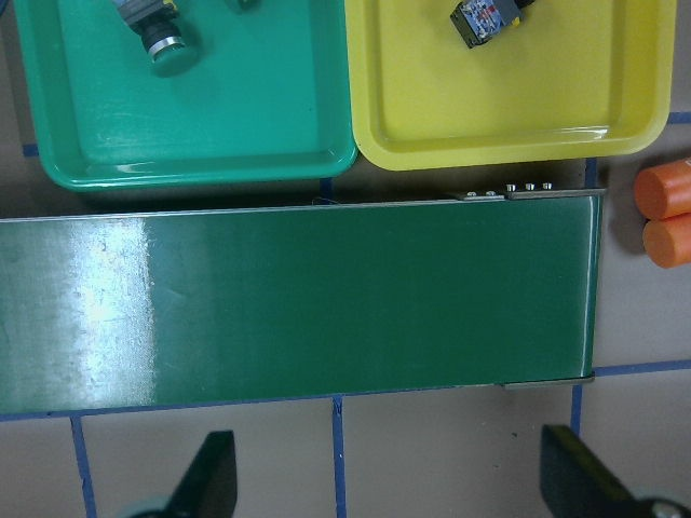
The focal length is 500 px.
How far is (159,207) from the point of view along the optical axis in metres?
0.428

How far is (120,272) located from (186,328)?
0.208 ft

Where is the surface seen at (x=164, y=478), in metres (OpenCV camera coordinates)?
(-0.176, 0.212, 0.483)

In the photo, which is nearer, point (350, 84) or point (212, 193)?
point (350, 84)

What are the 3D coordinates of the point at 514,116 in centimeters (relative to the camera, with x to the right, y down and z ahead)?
(14.2, -12.3, 42.9)

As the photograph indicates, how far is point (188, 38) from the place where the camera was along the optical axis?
0.401 meters

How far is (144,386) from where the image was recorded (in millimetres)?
390

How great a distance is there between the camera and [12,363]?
14.98 inches

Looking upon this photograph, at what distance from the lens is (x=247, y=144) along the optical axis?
420 millimetres

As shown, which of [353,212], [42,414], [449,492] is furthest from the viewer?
[449,492]

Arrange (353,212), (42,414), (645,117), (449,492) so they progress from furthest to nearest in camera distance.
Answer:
(449,492) > (42,414) > (645,117) > (353,212)

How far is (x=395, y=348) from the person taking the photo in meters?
0.396

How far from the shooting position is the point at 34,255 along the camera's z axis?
365 millimetres

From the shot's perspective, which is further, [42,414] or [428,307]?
[42,414]

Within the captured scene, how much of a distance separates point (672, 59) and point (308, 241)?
0.330 m

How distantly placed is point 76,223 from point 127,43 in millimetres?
153

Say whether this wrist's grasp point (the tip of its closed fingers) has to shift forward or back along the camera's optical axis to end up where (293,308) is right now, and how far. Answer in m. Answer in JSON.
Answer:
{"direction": "forward", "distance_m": 0.224}

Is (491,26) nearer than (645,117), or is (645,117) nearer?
(491,26)

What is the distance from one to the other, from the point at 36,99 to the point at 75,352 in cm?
19.6

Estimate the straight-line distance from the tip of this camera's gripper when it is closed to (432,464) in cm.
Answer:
37.4

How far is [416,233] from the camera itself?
1.240 feet

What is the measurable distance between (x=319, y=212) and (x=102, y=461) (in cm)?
32.8

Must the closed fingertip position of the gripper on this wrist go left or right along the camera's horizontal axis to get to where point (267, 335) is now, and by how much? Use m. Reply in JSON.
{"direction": "left", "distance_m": 0.074}

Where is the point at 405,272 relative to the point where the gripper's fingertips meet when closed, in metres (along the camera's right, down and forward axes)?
(0.032, -0.047, 0.224)

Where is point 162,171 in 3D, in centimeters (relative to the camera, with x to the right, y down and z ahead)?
(-15.0, -7.1, 40.5)

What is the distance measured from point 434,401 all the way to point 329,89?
30.2 centimetres

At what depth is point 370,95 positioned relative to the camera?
0.398 metres
